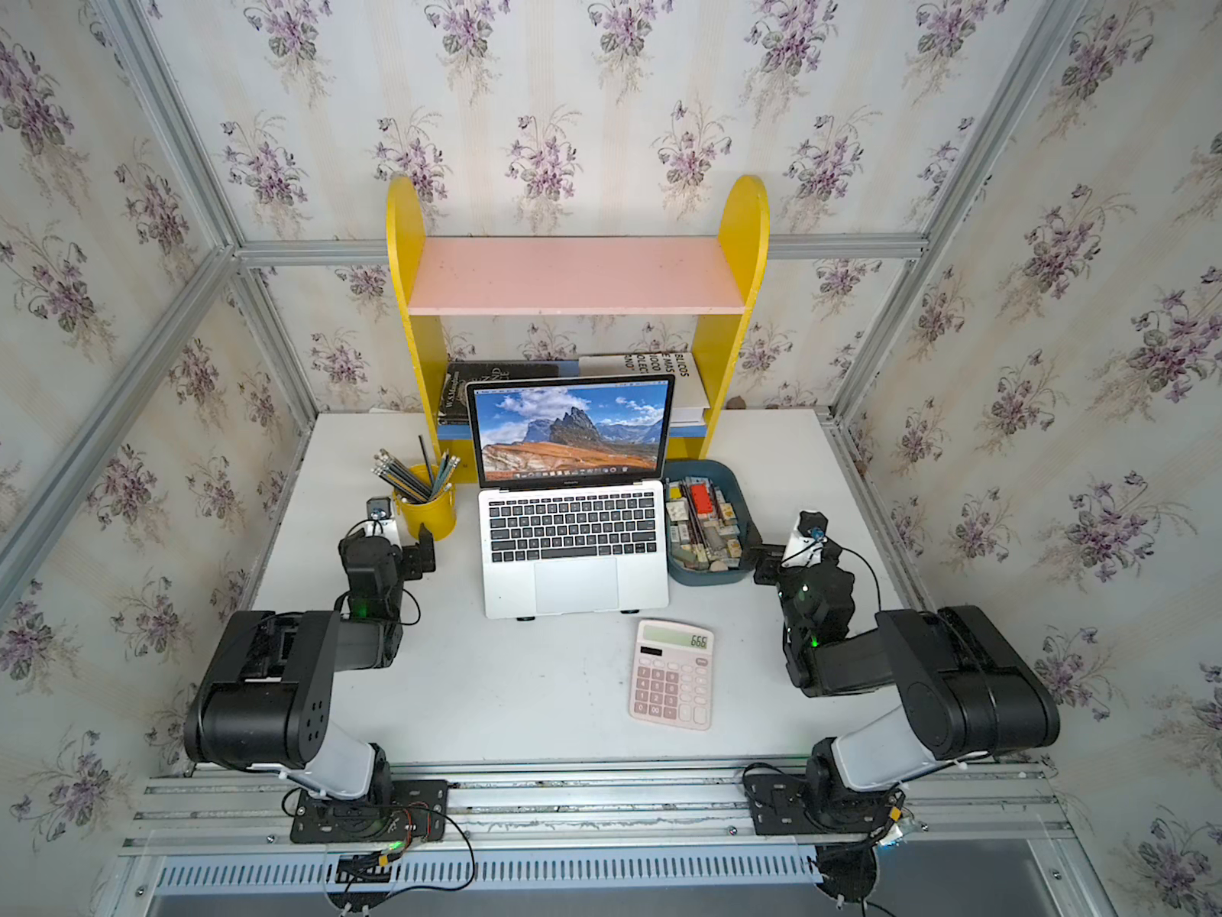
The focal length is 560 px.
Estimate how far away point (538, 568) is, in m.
0.916
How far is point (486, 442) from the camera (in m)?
0.847
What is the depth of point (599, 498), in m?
0.919
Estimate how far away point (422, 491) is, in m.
0.986
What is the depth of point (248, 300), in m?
1.008
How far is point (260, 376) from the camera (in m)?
1.088
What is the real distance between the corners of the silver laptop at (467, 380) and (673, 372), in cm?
29.3
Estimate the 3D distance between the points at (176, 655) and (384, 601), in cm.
38.0
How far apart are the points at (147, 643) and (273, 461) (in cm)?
42.2
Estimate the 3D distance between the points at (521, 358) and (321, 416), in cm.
46.3
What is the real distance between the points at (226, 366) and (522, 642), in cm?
69.0
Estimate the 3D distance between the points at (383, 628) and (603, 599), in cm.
37.1
